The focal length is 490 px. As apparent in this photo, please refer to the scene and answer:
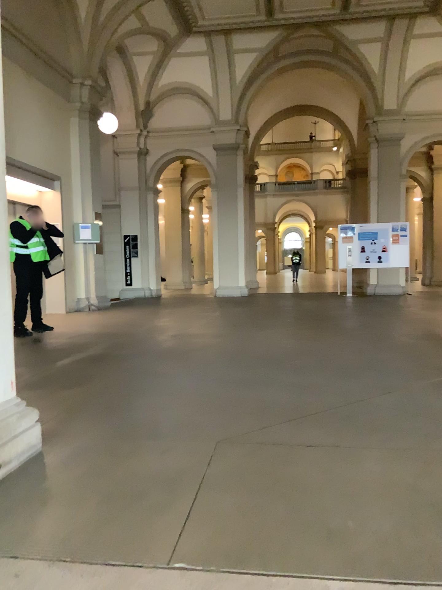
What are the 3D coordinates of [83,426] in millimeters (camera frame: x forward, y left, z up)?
(2635, 739, -741)

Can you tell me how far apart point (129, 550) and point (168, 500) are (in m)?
0.32

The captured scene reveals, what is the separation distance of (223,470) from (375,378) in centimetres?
196

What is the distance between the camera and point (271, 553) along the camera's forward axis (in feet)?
4.85

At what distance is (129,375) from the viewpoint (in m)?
3.82

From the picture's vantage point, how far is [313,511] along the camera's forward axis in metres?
1.72

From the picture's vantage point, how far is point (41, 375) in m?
3.79

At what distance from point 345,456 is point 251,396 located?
1084mm

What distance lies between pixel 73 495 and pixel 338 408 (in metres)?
1.66

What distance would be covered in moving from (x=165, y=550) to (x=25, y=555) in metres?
0.43

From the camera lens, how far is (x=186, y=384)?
11.6 ft

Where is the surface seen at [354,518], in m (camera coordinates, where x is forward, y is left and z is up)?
(1.67, -0.46, -0.78)

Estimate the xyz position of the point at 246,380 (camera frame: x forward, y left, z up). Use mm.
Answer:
(3654, -196, -684)

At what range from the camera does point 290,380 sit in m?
3.64

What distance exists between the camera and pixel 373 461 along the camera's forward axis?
214 centimetres

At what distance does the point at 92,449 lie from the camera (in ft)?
7.58

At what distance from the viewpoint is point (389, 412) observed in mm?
2820
